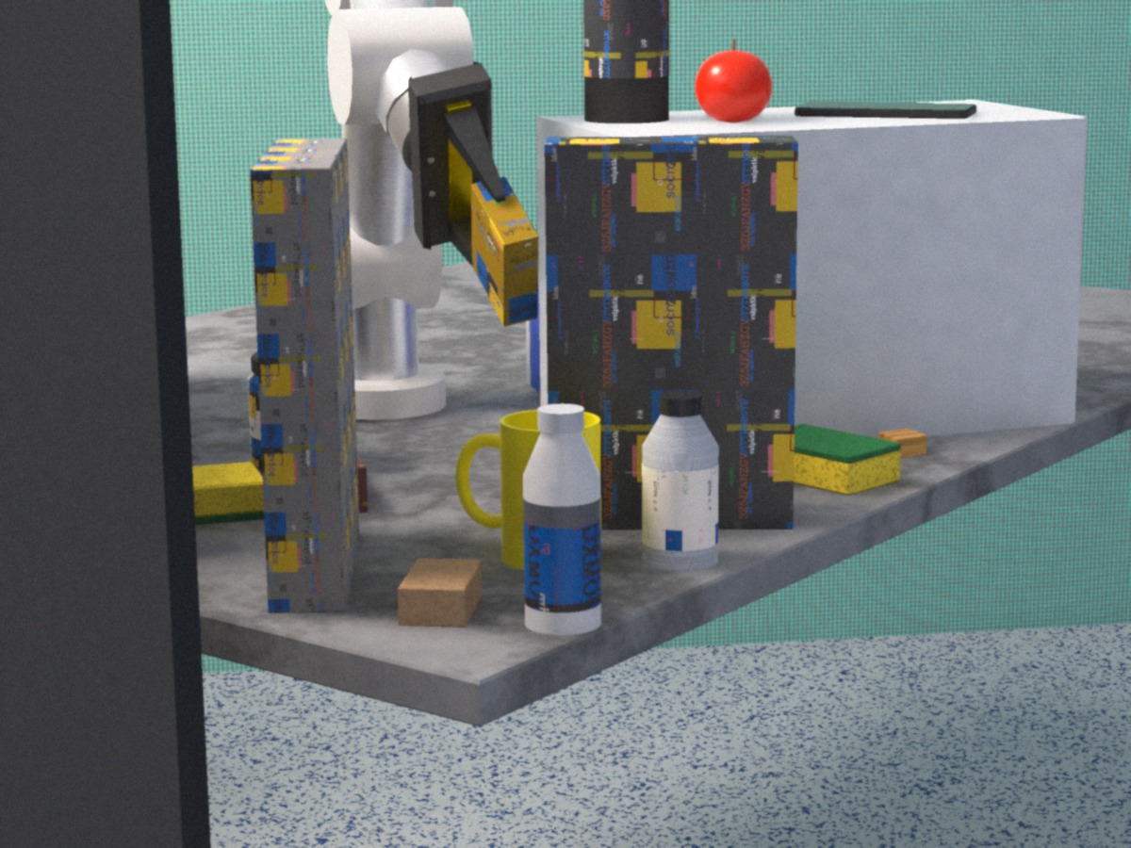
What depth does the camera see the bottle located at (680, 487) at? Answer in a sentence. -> I'd say 1.57 metres.
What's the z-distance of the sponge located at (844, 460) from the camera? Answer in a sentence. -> I'd estimate 1.78 metres.
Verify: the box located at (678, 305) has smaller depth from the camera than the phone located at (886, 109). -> Yes
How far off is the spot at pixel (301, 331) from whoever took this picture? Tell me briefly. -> 1.46 metres from the camera.
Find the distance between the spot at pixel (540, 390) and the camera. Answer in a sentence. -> It's 2.10 metres away.
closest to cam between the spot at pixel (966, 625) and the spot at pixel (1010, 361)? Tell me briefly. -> The spot at pixel (1010, 361), I think.
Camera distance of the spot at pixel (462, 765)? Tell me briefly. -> Estimated at 3.64 metres.
